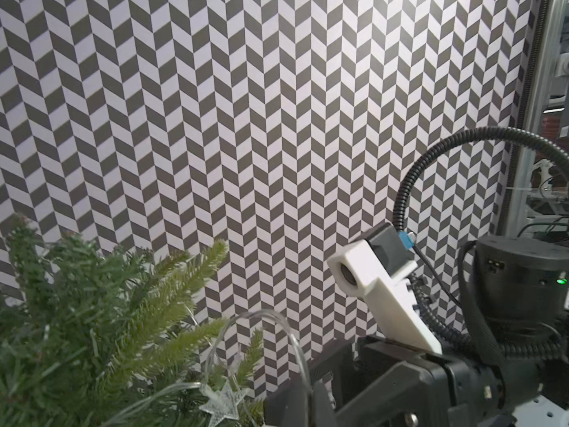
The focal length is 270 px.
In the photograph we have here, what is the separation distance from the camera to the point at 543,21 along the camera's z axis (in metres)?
0.514

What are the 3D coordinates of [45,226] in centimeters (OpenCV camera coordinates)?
(-38.7, 2.1, 43.9)

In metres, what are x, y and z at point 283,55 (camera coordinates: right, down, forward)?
(-0.001, -0.235, 0.446)

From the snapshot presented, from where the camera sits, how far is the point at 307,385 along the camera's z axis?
0.084 metres

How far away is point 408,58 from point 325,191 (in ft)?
0.859

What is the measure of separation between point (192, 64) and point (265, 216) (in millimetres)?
258

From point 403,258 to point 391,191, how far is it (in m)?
0.398

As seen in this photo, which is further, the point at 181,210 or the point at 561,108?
the point at 561,108

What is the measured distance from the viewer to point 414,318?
171 mm

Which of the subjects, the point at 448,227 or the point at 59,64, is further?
the point at 448,227

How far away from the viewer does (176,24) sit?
16.07 inches

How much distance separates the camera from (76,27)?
390 millimetres

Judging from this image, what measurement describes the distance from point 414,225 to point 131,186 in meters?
0.557

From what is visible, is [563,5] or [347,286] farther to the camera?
[563,5]

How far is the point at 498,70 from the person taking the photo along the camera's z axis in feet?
1.762

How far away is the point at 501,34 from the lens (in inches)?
20.44

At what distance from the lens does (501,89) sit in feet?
1.798
